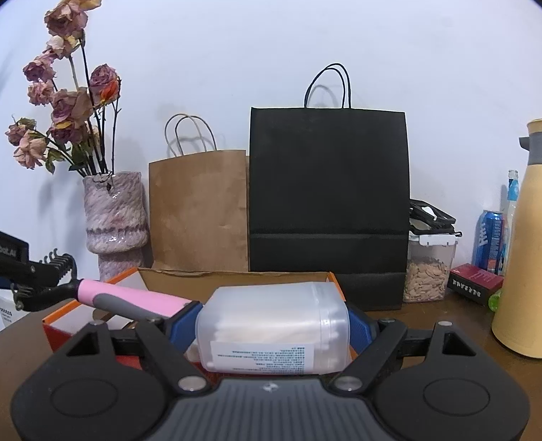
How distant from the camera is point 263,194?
0.408 meters

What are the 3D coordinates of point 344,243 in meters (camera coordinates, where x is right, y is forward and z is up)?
(0.114, 0.400, -0.035)

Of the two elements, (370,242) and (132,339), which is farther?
(370,242)

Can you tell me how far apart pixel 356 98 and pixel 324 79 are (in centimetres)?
7.5

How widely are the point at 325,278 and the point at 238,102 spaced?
0.377 metres

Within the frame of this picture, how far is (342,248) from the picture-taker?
1.317ft

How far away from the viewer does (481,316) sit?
0.324m

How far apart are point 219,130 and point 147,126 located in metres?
0.172

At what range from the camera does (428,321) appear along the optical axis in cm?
34.2

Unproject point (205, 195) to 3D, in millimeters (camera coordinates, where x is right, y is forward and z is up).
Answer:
(-116, 461, 45)

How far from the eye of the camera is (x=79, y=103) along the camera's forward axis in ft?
1.066

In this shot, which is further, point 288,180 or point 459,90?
point 459,90

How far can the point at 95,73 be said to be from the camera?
0.319 metres

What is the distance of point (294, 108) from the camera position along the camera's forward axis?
39.9cm

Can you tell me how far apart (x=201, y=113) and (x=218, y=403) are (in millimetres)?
549

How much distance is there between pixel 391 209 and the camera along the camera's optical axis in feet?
1.269

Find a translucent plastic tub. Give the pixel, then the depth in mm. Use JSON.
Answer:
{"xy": [274, 324], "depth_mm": 110}
